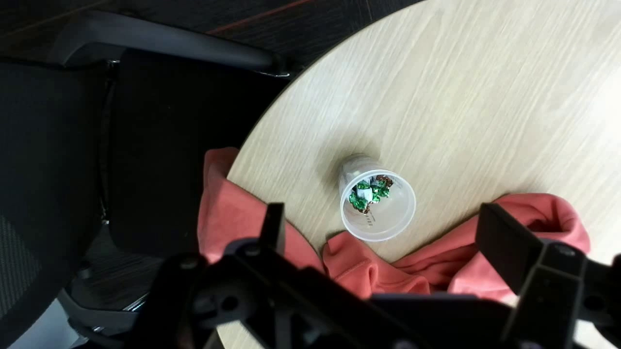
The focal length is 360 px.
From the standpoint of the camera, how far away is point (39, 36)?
108.8cm

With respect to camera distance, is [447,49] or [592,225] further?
[592,225]

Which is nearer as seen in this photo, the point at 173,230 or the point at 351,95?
the point at 351,95

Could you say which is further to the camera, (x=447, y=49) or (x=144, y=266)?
(x=144, y=266)

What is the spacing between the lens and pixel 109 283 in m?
1.414

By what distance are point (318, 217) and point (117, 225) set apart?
1.695 ft

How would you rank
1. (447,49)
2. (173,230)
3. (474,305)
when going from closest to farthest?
(474,305) < (447,49) < (173,230)

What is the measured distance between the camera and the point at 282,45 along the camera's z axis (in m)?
1.145

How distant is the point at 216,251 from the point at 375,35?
0.383m

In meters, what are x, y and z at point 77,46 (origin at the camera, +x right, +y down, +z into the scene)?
(-0.334, -0.184, 0.505)

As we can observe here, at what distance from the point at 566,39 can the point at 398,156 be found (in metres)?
0.273

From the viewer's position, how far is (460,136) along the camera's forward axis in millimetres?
532

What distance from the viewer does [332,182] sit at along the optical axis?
53.6 cm

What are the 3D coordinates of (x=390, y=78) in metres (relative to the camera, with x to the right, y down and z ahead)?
(0.103, -0.131, 0.482)

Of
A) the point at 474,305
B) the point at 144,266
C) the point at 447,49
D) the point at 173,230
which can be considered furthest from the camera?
the point at 144,266

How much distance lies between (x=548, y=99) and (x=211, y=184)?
51.5 cm

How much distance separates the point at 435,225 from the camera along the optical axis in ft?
1.934

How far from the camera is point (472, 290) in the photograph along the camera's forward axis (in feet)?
1.782

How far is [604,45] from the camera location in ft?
1.624

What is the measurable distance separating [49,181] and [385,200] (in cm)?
53.5

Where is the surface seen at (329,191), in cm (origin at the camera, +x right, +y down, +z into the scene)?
(2.3, 2.4, 54.1)

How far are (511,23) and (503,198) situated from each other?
262 millimetres

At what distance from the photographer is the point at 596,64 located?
1.655 feet
